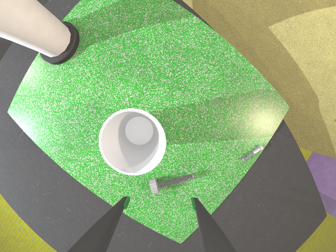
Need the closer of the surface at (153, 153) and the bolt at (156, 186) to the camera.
surface at (153, 153)
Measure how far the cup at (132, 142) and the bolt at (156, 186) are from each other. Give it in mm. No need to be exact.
93
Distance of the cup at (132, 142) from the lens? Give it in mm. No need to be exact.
310
